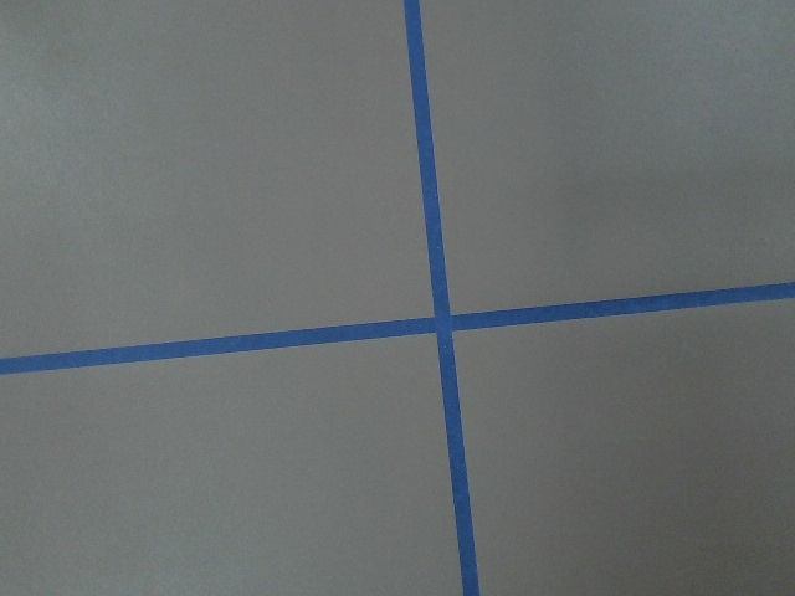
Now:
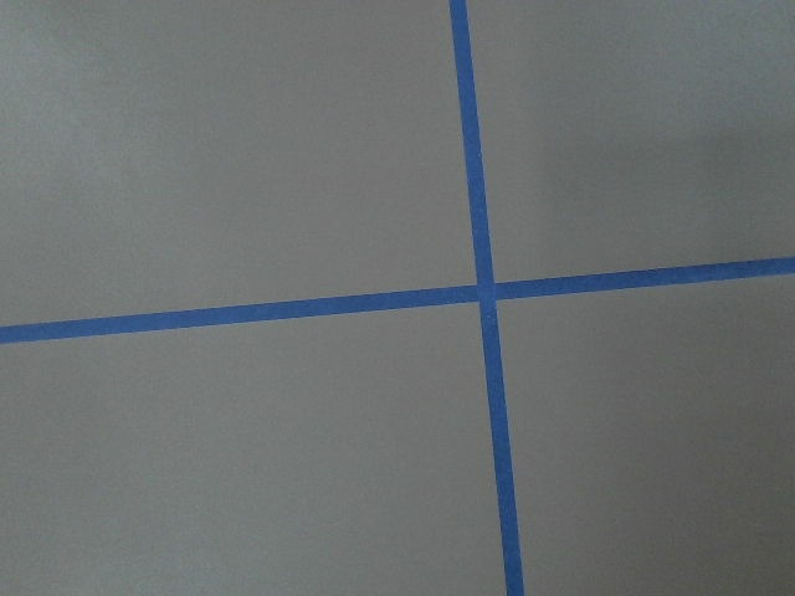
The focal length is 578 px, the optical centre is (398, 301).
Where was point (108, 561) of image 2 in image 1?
[92, 579]
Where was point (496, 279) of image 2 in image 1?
[452, 311]
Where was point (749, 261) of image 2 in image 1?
[689, 292]
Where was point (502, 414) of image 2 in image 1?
[459, 437]
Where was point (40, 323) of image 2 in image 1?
[28, 356]
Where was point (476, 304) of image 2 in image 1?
[434, 335]
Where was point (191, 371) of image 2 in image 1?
[169, 400]
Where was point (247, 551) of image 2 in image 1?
[222, 569]
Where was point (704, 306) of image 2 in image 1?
[648, 335]
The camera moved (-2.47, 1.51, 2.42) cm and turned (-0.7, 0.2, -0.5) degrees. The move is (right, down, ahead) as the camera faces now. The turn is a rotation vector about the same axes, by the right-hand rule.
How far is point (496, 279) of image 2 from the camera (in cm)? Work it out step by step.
Same point in image 1: (452, 311)
Lens distortion: small
With the camera's turn undone = (452, 311) rotated by (0.7, -0.2, 0.5) degrees = (450, 304)
Shift in x = 450 − 496 = -46 px
Pixels from centre = 450 − 398 = 52 px
Depth = (focal length × move right − pixels from centre × move ahead) / shift = (578 × (-2.47) − 52 × 2.42) / (-46) = (-1427.66 − 125.84) / (-46) = -1553.5 / (-46) = 33.8 cm
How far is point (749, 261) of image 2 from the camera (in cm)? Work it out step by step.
Same point in image 1: (689, 292)
Lens distortion: small
With the camera's turn undone = (689, 292) rotated by (0.7, -0.2, 0.5) degrees = (687, 287)
Shift in x = 687 − 749 = -62 px
Pixels from centre = 687 − 398 = 289 px
Depth = (focal length × move right − pixels from centre × move ahead) / shift = (578 × (-2.47) − 289 × 2.42) / (-62) = (-1427.66 − 699.38) / (-62) = -2127.04 / (-62) = 34.3 cm
